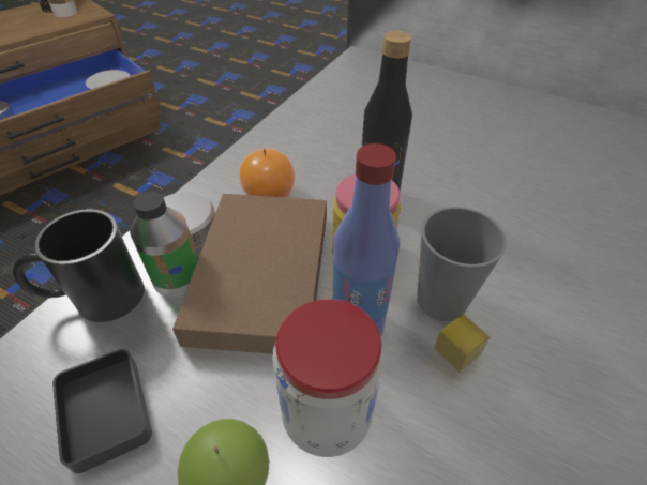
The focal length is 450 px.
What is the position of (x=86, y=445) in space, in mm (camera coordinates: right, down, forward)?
(-217, 186, 416)

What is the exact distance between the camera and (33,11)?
1.58 m

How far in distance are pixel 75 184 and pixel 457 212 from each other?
1.59m

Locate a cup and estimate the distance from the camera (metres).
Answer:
[457, 244], 0.506 metres

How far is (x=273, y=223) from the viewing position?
1.861ft

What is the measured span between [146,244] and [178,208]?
0.414 feet

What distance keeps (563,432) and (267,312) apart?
12.31 inches

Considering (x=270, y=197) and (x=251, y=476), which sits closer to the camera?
(x=251, y=476)

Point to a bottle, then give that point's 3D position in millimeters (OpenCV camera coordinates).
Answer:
(367,237), at (37, -5, 376)

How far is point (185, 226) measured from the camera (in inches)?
19.34

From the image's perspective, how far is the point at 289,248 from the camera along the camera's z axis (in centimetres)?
53.8

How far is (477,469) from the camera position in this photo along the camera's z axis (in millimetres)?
404

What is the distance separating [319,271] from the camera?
0.56 m

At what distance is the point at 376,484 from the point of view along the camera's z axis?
396mm

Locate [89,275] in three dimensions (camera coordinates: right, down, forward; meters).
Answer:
(-0.234, 0.033, 0.455)

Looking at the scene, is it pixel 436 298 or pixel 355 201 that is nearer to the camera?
pixel 355 201

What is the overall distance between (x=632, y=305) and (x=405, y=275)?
0.27 meters

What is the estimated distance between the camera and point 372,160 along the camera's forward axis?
336 mm
